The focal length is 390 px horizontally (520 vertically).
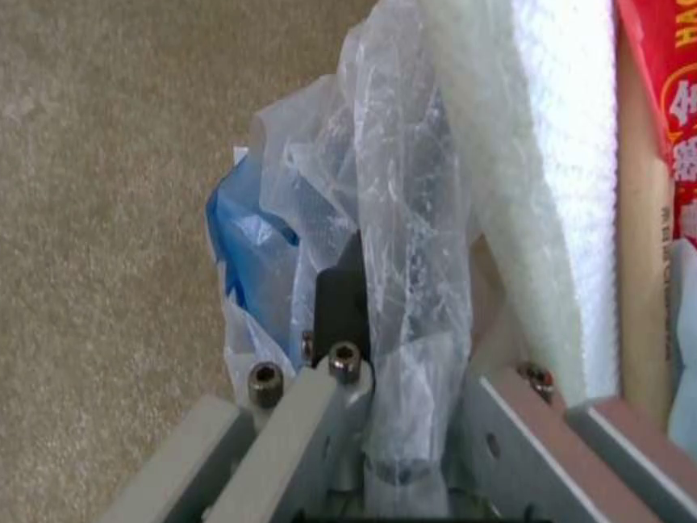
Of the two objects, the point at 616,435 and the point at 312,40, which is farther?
the point at 312,40

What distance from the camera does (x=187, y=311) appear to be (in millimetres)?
360

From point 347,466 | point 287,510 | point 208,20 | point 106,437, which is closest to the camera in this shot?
point 287,510

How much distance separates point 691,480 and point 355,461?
0.207 ft

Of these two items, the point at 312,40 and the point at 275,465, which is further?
the point at 312,40

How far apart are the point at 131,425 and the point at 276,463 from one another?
31.6cm

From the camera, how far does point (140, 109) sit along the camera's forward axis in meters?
0.393

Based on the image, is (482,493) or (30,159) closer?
(482,493)

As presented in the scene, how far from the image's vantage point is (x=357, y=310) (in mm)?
109

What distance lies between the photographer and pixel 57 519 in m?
0.291

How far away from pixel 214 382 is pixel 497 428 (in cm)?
31.6

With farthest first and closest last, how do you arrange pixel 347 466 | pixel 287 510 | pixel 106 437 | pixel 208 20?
1. pixel 208 20
2. pixel 106 437
3. pixel 347 466
4. pixel 287 510

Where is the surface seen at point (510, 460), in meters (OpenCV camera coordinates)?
(0.033, 0.031, 0.082)

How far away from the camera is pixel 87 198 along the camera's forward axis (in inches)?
13.87

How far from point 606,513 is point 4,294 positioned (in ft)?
1.337

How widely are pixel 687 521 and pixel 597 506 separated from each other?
0.66 inches

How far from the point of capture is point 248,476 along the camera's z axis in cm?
6.7

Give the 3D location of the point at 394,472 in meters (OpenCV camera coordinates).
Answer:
(0.011, 0.037, 0.092)

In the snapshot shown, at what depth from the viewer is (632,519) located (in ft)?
0.203

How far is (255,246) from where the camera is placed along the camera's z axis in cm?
16.1

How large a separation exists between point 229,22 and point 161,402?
1.081 ft

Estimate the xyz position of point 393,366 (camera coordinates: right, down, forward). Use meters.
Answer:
(0.011, 0.019, 0.096)

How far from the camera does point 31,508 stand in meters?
0.287
